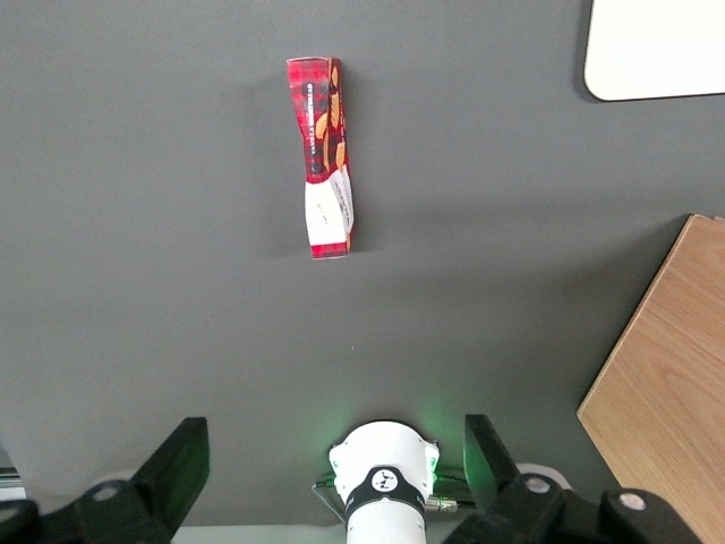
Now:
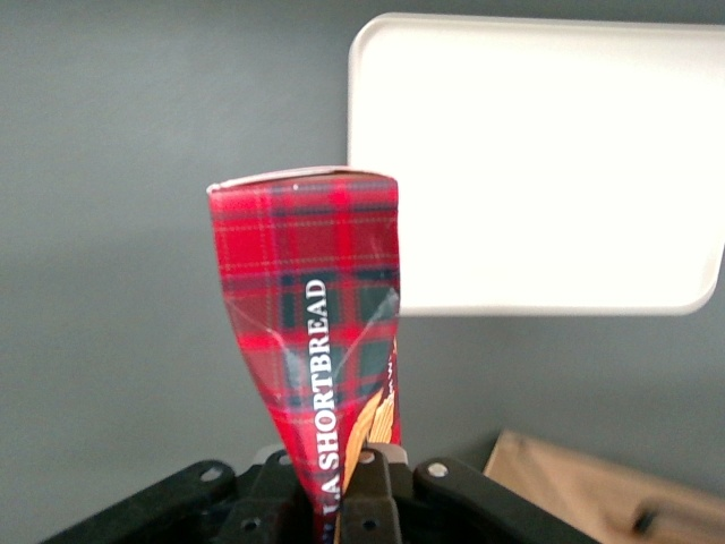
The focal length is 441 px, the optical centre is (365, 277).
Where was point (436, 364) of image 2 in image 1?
[646, 153]
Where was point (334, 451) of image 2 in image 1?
moved
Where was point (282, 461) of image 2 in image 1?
on the gripper
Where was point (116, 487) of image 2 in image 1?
[374, 273]
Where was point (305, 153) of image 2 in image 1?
out of view
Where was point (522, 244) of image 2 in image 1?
out of view
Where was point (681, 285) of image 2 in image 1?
out of view
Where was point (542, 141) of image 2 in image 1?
out of view
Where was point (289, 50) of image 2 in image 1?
out of view
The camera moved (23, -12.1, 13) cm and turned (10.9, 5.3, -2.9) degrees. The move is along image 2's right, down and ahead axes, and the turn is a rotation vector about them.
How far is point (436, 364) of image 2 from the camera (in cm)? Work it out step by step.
In image 1: (646, 153)
Lens distortion: small
With the camera's turn undone = (646, 153) rotated by (-10.9, -5.3, 2.9) degrees = (588, 256)
Disparity in x = 588 − 436 = 152 px
Pixels from centre = 588 − 365 = 223 px
Depth = (focal length × move right − pixels from centre × move ahead) ÷ disparity = (441 × 23 − 223 × 13) ÷ 152 = (10143 − 2899) ÷ 152 = 7244 ÷ 152 = 47.7 cm
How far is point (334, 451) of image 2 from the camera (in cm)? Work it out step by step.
In image 1: it moved, so can't triangulate
Estimated depth ≈ 10.1 cm
